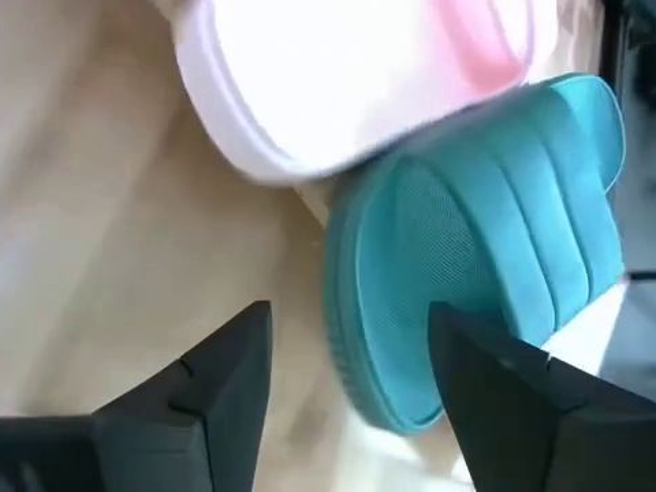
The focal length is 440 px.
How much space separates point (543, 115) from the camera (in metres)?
0.180

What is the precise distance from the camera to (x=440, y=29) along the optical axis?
0.698 ft

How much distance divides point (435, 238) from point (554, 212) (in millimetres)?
51

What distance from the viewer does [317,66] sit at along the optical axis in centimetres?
16.1

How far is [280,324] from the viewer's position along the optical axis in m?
0.218

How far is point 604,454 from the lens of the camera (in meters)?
0.054

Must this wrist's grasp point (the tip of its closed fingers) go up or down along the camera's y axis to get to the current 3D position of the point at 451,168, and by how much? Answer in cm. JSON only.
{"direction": "up", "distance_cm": 4.6}

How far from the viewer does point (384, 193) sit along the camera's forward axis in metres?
0.169

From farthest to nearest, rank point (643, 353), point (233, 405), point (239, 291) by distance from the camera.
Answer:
point (643, 353), point (239, 291), point (233, 405)

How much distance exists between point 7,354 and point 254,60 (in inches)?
5.20

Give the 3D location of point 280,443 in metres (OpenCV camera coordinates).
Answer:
(-0.022, 0.094, 0.212)

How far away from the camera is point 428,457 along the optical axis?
0.267 m

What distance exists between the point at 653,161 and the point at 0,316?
3.539 m

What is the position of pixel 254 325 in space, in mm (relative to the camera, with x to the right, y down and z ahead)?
(-14, 16, 88)

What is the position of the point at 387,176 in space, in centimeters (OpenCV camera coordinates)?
(2.2, -2.6, 17.0)

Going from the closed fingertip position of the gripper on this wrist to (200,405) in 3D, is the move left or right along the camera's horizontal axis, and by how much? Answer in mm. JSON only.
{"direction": "left", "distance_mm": 25}

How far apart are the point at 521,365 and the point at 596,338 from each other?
0.983 feet

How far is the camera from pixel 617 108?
0.277 meters

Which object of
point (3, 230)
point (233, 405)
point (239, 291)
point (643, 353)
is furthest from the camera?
point (643, 353)

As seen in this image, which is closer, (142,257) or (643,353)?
(142,257)

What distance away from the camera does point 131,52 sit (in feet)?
0.625

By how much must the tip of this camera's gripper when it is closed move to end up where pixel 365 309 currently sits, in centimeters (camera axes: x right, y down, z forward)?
(0.5, 0.5, 5.0)

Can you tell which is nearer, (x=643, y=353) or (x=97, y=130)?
(x=97, y=130)

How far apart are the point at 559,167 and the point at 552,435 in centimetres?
14.2

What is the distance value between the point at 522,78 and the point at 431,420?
15.3 cm

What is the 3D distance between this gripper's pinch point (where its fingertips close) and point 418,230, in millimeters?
68

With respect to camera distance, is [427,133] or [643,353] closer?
[427,133]
